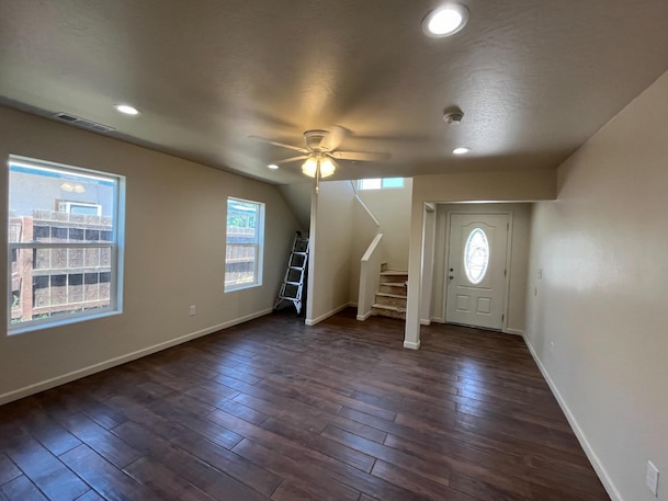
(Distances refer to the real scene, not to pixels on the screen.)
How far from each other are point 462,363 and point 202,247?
3698 millimetres

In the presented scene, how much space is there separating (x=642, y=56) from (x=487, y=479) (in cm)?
241

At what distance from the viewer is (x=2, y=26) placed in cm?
130

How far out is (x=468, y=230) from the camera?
5167 millimetres

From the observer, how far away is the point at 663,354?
4.71 feet

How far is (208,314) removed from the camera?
14.0 ft

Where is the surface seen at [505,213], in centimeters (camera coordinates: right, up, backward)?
(283, 63, -493)

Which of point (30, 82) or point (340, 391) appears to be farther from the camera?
point (340, 391)

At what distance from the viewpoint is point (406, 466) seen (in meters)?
1.95

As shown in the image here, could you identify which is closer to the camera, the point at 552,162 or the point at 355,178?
the point at 552,162

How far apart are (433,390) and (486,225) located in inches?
126

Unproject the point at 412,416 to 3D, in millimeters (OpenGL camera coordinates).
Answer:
(661, -1392, -2525)

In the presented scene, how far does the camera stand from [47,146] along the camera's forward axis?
2487 mm

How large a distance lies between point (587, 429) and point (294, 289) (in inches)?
184

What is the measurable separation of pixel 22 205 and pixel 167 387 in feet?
6.60

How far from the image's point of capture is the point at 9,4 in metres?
1.16

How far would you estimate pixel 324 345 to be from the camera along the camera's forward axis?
13.2 ft

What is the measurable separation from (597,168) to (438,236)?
3.10 metres

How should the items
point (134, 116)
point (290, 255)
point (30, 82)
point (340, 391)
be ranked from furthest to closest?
point (290, 255) > point (340, 391) > point (134, 116) > point (30, 82)

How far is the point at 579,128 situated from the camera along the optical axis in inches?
87.0

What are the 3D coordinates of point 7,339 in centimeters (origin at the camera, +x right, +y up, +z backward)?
(-265, -72, -235)

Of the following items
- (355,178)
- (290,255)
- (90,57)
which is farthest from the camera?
(290,255)
